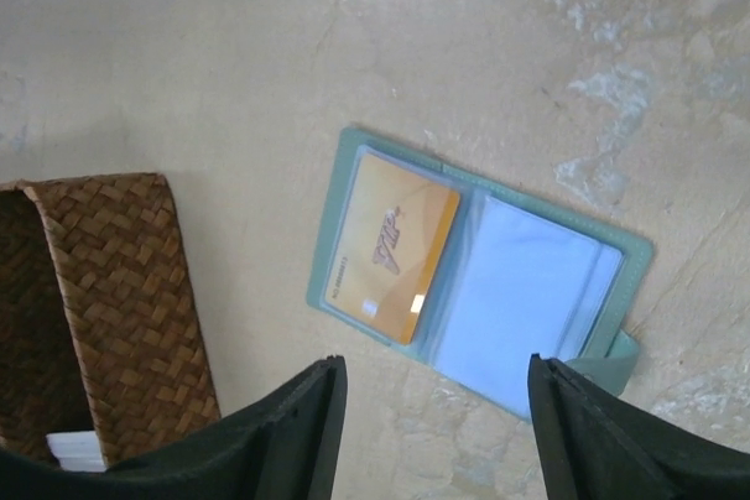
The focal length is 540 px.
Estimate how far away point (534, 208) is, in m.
0.24
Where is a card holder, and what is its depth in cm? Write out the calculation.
Pixel: (477, 276)
Opposite edges: (320, 226), (636, 348)
Apparent size = sqrt((636 - 320)^2 + (348 - 226)^2) = 339 px
True size: about 17.0 cm
Depth = focal length * true size / apparent size = 540 * 17.0 / 339 = 27.1 cm
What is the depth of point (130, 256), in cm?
31.9
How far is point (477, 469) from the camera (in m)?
0.29
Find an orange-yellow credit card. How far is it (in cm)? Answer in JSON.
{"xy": [401, 211], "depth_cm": 26.2}
